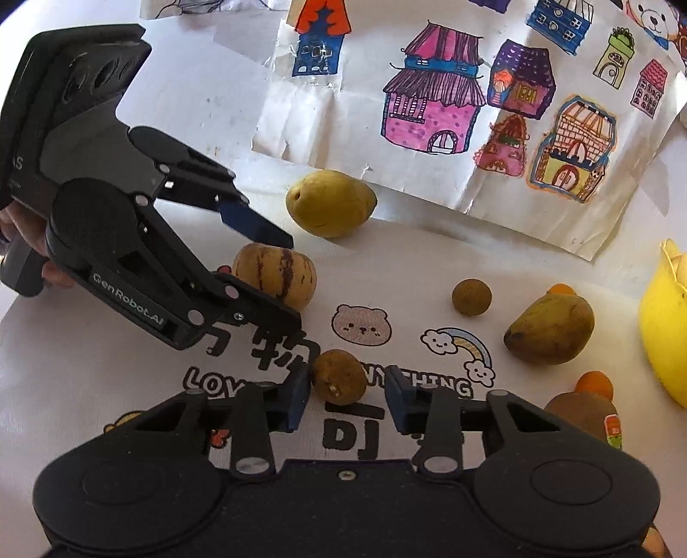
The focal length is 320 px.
**Question:** i need the depth for the spot at (294,92)
(in mm) Digits only.
**Answer:** 221

**Question:** Using depth, how far is the spot at (300,311) from the spot at (92,337), in mm? Digits only.
**Answer:** 137

**Question:** What's the camera's distance to the spot at (170,359), in mm? Digits only.
**Answer:** 159

**Question:** Pick the nearer of the spot at (439,381) and the spot at (121,406).
**Answer:** spot at (121,406)

**Question:** what is distance of the spot at (92,337) to the camera
(in mm) Digits only.
**Answer:** 154

**Question:** I need to know if the spot at (172,351) is closer than 90 mm to the camera. Return a boolean.
**Answer:** False

